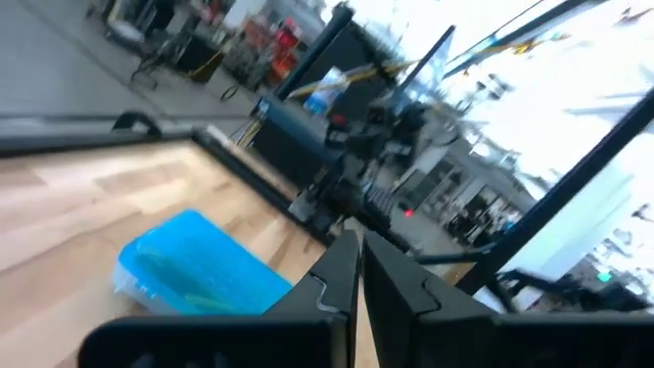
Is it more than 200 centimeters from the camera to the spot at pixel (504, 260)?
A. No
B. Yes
A
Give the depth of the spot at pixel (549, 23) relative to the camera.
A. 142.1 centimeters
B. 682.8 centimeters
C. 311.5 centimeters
C
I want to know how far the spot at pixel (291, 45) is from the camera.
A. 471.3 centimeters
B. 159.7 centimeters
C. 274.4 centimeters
A
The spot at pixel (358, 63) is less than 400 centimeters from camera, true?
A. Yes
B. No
A
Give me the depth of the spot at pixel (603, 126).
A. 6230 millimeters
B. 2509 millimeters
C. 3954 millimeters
C
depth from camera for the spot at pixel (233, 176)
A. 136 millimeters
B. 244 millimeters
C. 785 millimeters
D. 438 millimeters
C
